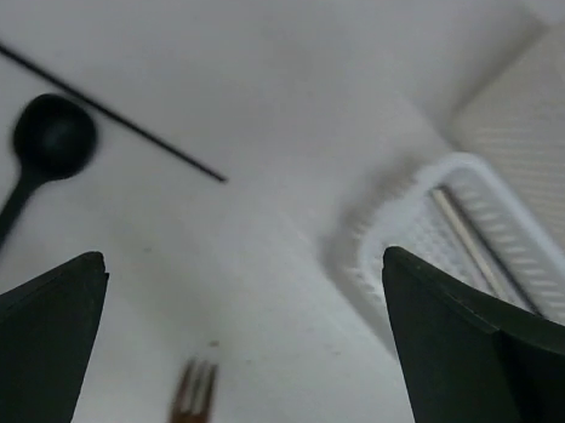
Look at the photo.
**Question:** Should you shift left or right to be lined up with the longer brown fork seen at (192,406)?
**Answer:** left

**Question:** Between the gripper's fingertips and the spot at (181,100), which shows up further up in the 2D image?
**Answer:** the spot at (181,100)

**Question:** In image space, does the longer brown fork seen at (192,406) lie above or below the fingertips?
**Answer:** below

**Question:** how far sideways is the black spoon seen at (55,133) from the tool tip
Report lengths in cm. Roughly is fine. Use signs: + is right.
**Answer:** -11

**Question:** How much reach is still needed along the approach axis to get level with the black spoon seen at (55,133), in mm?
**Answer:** 122

